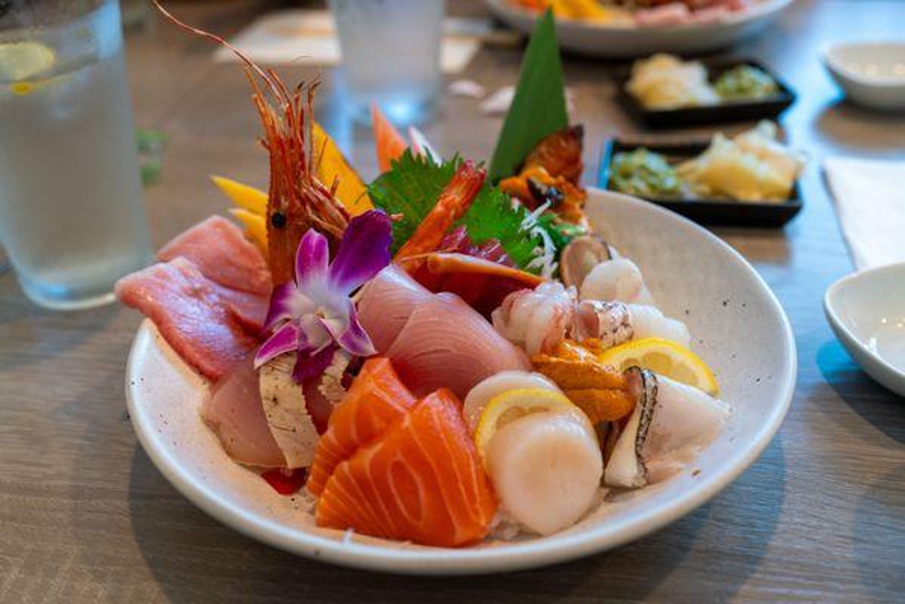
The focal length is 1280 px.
Depth reading at the black rectangular tray at pixel (703, 206) in centimetres? Roughly is fine. Tell me briefly.
Approximately 63 cm.
Estimate how far from the lens the sashimi platter at pixel (447, 348) is. Give it in centimetres. Roughly is fine. Answer in a sentence.
That's 44 cm.
Report the depth value at the spot at pixel (641, 326). Give it in centimetres. Roughly is fine. Answer in a sentence.
It's about 47 cm away.
Depth to the spot at pixel (169, 385), please. Give it in centimetres. Roughly is fine. Tell me briefly.
Close to 46 cm.
